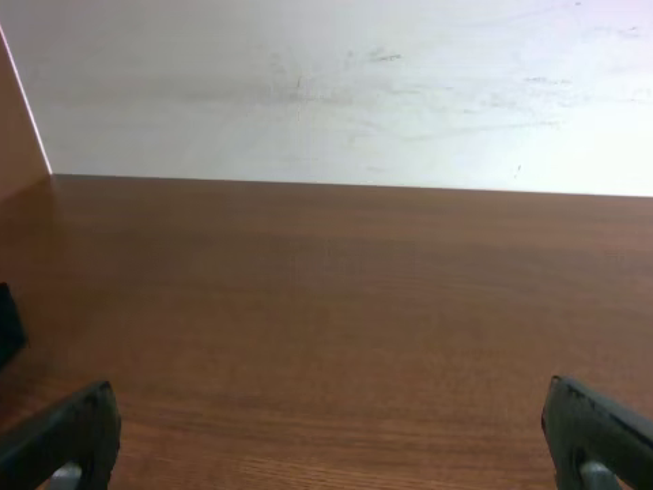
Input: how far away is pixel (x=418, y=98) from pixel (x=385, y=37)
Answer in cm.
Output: 8.3 centimetres
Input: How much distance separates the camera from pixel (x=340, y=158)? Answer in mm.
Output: 610 millimetres
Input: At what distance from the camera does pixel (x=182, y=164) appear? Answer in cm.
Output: 64.8 centimetres
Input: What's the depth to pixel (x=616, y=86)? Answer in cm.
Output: 51.3 centimetres
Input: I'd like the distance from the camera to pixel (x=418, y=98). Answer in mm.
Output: 555 millimetres
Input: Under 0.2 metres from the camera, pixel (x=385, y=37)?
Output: no
